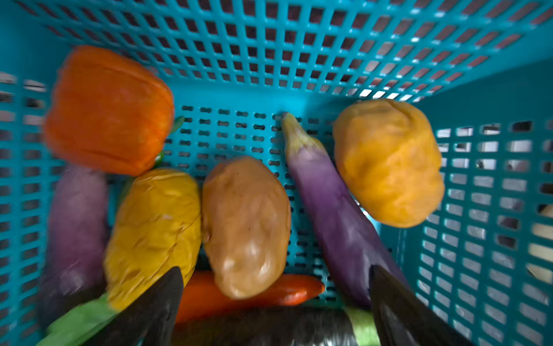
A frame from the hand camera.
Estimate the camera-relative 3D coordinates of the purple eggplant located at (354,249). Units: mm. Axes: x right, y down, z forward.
[53, 50, 127]

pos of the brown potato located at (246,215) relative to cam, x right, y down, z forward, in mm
[-16, 27, 116]

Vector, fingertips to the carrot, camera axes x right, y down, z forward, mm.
[-47, 37, 41]

